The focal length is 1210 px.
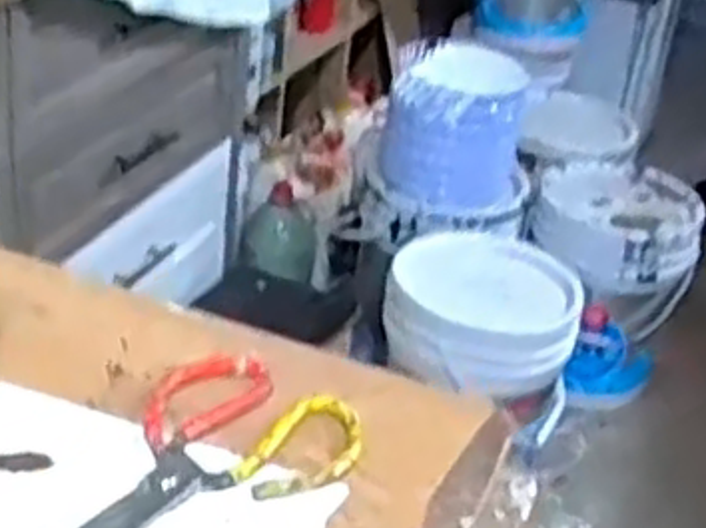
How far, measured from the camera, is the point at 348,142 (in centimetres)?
246.0

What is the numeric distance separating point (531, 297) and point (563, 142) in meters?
0.531

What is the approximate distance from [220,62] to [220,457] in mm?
1231

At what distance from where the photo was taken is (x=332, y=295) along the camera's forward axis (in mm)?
2003

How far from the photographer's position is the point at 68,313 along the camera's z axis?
0.826 m

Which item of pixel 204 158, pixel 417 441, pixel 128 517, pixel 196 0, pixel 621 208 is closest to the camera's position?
pixel 128 517

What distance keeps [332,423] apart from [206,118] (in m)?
1.189

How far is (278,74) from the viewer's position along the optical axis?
2.398 m

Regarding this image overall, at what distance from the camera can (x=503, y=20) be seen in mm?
2802

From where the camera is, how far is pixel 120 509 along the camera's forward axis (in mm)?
634

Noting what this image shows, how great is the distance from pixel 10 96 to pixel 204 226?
57.6 cm

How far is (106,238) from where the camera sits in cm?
168.0

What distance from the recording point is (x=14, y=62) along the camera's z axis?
4.492 feet

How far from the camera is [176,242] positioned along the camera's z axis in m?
1.830

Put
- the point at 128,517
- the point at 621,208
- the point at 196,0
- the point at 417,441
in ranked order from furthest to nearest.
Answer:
the point at 621,208 > the point at 196,0 > the point at 417,441 > the point at 128,517

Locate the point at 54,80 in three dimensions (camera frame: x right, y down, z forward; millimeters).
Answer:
(-347, -214, 1433)

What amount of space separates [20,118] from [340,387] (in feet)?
2.515

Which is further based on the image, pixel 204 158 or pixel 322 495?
pixel 204 158

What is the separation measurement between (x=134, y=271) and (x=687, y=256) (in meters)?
0.926

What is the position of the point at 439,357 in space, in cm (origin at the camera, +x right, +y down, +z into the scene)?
(12.5, 13.5, 173.6)

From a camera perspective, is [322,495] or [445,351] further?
[445,351]

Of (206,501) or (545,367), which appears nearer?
(206,501)

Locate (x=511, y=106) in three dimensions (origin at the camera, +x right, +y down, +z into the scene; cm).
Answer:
(27.5, -27.2, 209.5)
